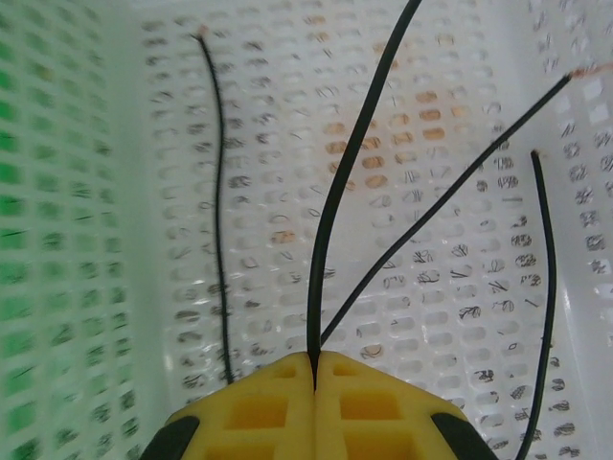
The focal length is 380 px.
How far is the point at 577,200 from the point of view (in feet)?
0.54

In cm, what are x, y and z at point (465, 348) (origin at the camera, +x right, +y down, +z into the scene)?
(7.1, 5.4, 16.8)

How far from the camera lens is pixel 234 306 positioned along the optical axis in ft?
0.55

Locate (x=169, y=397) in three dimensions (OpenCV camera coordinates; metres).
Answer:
(-0.061, 0.072, 0.160)

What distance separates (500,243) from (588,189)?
42mm

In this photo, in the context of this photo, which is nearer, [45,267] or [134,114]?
[45,267]

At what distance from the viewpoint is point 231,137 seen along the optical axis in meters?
0.18

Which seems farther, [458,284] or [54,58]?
[458,284]

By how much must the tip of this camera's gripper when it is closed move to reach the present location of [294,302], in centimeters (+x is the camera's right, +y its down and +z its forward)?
(-0.8, -0.3, 7.5)

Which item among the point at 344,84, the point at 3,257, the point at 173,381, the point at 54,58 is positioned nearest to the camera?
the point at 3,257

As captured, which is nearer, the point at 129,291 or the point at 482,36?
the point at 129,291

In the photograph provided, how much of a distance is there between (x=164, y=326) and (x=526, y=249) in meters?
0.17

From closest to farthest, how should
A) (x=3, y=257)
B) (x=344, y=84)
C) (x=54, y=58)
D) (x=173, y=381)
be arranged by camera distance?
(x=3, y=257) < (x=54, y=58) < (x=173, y=381) < (x=344, y=84)

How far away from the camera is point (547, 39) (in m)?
0.17

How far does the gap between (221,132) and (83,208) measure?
2.68 inches

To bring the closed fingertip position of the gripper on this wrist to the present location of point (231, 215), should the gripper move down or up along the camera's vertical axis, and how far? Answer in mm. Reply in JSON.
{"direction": "up", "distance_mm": 42}

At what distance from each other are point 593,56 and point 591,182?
0.05 meters

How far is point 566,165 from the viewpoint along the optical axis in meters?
0.17

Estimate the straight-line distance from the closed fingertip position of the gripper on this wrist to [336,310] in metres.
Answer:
0.08

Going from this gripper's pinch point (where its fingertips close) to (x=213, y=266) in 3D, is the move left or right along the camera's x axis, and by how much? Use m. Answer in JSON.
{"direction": "left", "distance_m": 0.045}

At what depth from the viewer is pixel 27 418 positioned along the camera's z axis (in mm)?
105

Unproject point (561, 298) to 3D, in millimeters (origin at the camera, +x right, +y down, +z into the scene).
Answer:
(116, 32, 170)

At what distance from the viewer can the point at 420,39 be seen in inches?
7.29

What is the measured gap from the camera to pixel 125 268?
15.4cm

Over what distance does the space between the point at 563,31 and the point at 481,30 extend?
37 mm

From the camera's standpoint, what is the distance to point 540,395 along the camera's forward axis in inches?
6.50

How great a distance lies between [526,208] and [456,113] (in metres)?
0.06
